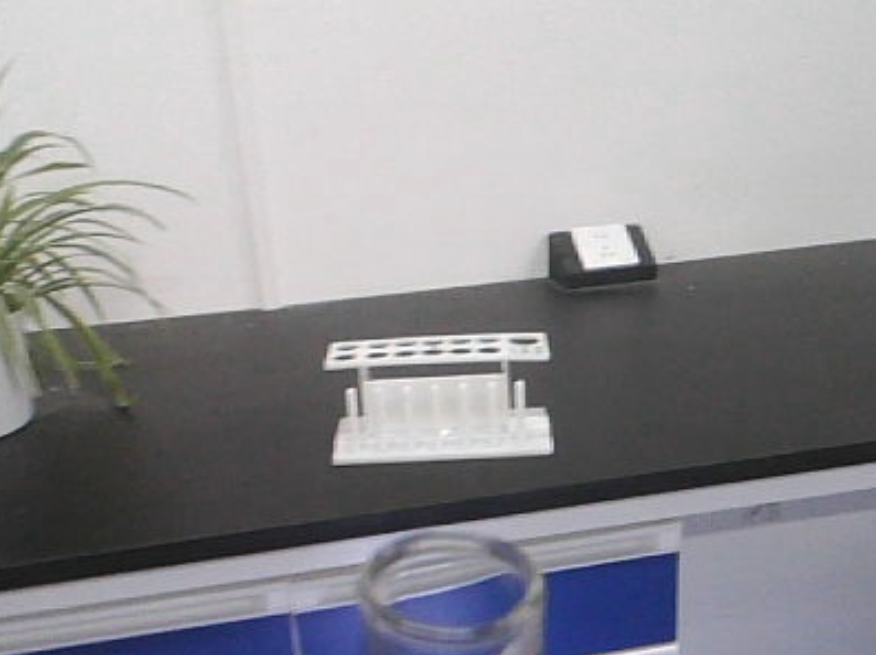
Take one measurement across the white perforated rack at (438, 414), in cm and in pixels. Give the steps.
Real size ≈ 12.4 cm
Endpoints: (435, 335), (441, 458)
Size in the image = √((441 − 435)² + (458 − 335)²) = 123 px
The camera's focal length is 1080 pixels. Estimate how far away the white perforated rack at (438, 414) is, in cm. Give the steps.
Distance = focal length × real size ÷ size in the image = 1080 × 12.4 ÷ 123 = 108.9 cm
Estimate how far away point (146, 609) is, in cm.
97.1
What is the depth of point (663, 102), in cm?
158.2
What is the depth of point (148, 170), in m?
1.47
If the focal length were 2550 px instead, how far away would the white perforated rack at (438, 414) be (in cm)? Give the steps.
Distance = focal length × real size ÷ size in the image = 2550 × 12.4 ÷ 123 = 257.1 cm
